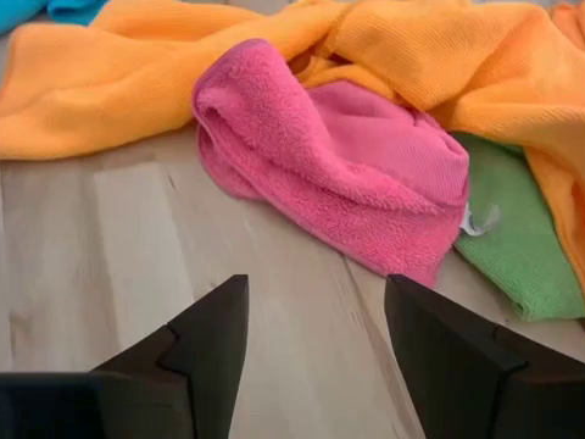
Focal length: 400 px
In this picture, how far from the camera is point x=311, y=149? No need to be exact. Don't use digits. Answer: Twenty-three centimetres.
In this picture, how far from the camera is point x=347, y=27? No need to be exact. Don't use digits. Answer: Twenty-six centimetres.
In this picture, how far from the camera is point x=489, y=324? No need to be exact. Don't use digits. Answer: Eight centimetres.
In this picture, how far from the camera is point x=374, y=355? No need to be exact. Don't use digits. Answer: Twenty-two centimetres.
